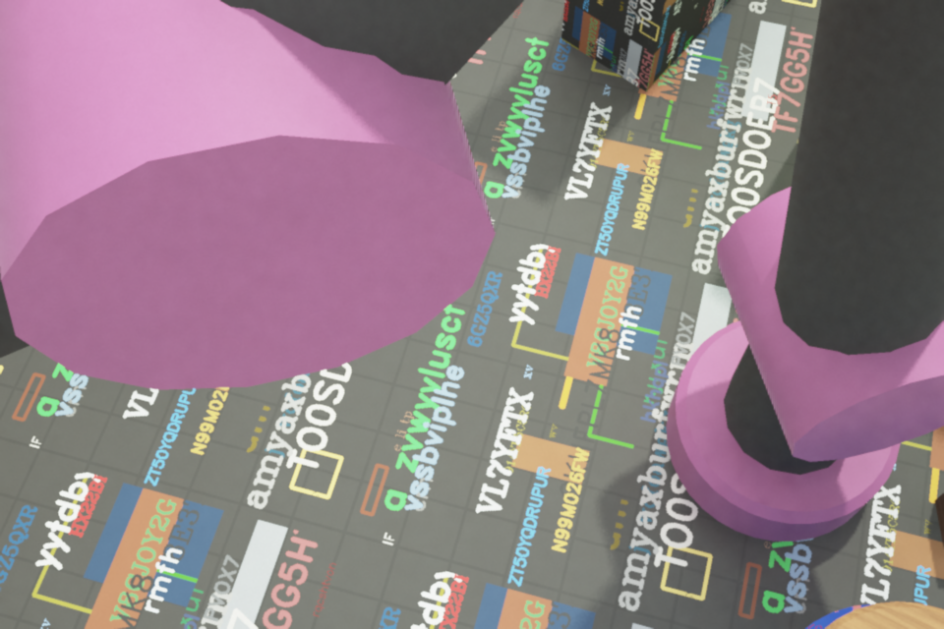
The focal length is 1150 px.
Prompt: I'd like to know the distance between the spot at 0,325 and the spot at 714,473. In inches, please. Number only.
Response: 13.3

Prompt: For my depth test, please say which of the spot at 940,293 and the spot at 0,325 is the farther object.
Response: spot at 940,293

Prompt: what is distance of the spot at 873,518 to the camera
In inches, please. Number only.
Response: 19.6

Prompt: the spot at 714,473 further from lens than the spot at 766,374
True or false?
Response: true

